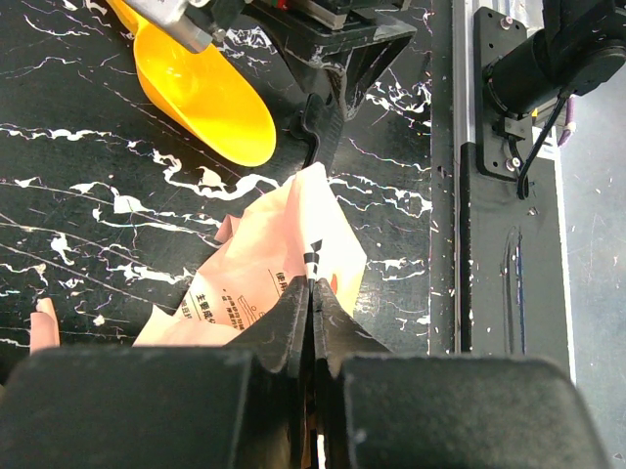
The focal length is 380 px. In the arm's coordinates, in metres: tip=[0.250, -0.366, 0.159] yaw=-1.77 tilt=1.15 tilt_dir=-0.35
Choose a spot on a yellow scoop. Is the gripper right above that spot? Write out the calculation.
Yellow scoop: at (197, 88)
Where the gripper would land: (246, 310)
Offset right in the image ≈ -0.051 m
Offset up in the image ≈ 0.159 m
Image right, in the arm's axes = (cos(yaw), sin(yaw)) = (cos(-1.77), sin(-1.77)) = (-0.198, -0.980)
Image up, in the arm's axes = (-sin(yaw), cos(yaw)) = (0.980, -0.198)
Move = offset right × image right + offset up × image up = -0.051 × (-0.198, -0.980) + 0.159 × (0.980, -0.198) = (0.166, 0.018) m
Target = tip + move = (0.250, -0.366) + (0.166, 0.018) = (0.416, -0.348) m
Distance to move = √(0.166² + 0.018²) = 0.167 m
Lined up (within 0.02 m)? 0.167 ≥ 0.02, so no
